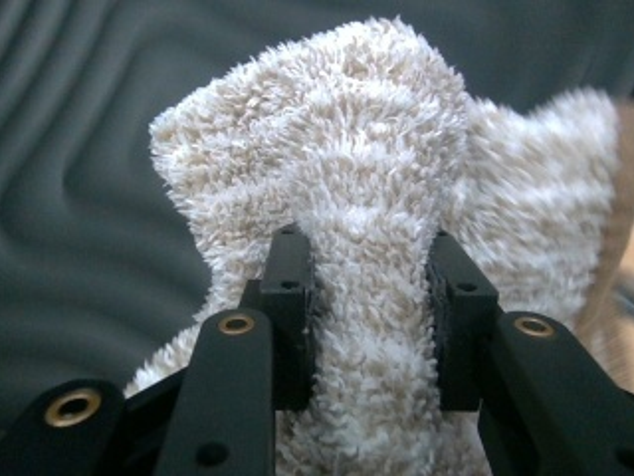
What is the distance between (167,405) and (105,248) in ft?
0.395

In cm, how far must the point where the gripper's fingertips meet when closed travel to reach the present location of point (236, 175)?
3.8

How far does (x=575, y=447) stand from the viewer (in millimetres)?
48

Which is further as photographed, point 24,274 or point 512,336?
point 24,274

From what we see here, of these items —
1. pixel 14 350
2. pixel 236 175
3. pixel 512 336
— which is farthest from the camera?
pixel 14 350

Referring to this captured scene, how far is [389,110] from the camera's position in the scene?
101 millimetres

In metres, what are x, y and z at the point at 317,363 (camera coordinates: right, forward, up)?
(0.000, 0.084, -0.025)

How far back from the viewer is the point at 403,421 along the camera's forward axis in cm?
7.9

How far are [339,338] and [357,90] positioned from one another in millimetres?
59

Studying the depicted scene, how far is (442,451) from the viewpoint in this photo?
3.23 inches

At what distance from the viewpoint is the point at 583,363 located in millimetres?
62

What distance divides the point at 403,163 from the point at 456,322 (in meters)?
0.037

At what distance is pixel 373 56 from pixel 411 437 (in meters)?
0.087

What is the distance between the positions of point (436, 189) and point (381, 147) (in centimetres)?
1.6

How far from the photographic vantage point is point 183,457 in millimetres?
47

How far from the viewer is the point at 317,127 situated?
104 mm

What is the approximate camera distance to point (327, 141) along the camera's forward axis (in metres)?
0.101

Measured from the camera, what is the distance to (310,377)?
0.082 meters

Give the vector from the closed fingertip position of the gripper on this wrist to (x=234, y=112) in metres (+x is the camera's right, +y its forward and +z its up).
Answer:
(-0.031, 0.007, 0.041)

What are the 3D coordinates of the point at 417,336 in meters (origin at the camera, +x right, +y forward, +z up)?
(0.019, 0.084, -0.019)

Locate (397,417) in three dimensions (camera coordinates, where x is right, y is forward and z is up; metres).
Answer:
(0.015, 0.079, -0.033)

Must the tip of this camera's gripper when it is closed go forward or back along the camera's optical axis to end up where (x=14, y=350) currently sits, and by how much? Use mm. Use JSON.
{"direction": "forward", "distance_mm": 44}

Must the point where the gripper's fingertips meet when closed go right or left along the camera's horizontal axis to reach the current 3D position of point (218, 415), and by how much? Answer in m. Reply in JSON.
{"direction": "left", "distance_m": 0.021}

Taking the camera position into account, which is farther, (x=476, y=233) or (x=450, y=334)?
(x=476, y=233)

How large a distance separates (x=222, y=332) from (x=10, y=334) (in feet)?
0.435

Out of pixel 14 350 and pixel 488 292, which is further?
pixel 14 350

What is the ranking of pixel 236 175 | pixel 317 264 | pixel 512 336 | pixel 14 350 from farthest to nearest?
pixel 14 350
pixel 236 175
pixel 317 264
pixel 512 336
